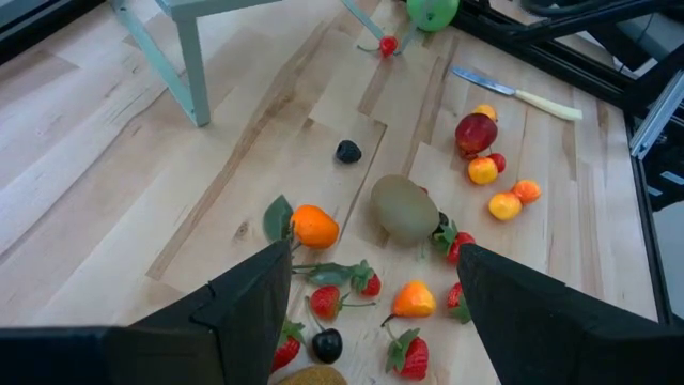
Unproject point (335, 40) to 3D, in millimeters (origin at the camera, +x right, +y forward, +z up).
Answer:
(-14, 472, 213)

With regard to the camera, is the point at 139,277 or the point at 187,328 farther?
the point at 139,277

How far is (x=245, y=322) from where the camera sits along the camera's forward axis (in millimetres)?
71

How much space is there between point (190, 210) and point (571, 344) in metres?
0.300

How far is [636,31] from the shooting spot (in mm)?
608

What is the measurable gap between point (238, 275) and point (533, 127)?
20.59 inches

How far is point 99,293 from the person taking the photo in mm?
255

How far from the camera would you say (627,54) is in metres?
0.632

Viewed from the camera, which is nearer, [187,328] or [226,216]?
[187,328]

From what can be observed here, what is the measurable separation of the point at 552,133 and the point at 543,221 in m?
0.166

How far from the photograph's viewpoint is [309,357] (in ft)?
0.877

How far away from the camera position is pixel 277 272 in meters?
0.090

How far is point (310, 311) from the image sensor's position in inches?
11.24

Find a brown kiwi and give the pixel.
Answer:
(405, 206)

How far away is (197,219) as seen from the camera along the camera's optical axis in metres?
0.301

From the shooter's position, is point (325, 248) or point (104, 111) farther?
point (104, 111)

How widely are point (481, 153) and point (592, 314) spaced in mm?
398

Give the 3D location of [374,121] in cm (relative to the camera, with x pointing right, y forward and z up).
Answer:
(3.6, 41.5, 8.9)

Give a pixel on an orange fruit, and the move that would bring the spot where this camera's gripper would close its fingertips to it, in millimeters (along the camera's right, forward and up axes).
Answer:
(315, 226), offset (-34, 177, -6)
